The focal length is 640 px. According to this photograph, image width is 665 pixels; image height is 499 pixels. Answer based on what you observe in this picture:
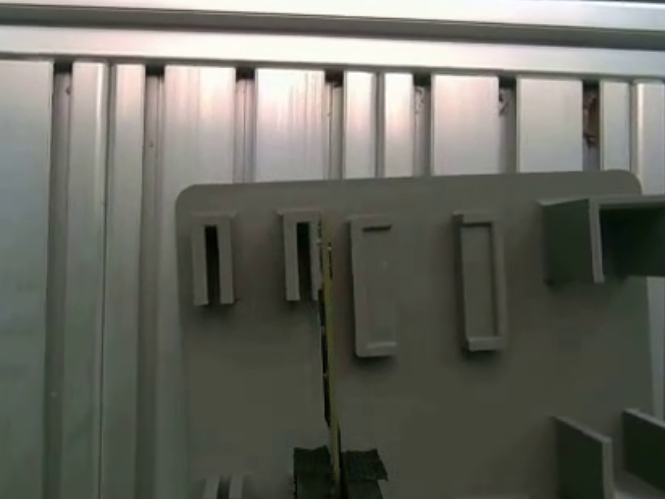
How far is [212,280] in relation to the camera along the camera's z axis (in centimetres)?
26.1

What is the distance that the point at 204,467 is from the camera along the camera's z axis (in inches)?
10.66

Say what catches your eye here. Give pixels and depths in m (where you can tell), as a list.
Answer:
- ram [330, 336]
- fixture plate [426, 385]: 0.282 m

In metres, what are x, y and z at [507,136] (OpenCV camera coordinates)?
(0.080, -0.052, 0.296)

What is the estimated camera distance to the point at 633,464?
285 millimetres

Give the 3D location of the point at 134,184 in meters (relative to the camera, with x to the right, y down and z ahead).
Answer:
(-0.087, -0.028, 0.275)

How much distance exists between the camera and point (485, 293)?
0.277 metres

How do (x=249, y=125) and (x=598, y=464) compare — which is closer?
(x=598, y=464)

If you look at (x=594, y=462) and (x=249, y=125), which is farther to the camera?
(x=249, y=125)

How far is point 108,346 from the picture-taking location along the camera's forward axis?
273mm

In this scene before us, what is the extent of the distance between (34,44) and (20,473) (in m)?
0.186

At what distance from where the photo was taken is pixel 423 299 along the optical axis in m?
0.281

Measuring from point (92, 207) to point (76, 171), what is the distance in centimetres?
1.7

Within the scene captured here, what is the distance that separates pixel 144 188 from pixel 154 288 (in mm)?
44

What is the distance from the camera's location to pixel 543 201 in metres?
0.289

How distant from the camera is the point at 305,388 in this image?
275 millimetres

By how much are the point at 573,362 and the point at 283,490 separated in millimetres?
139
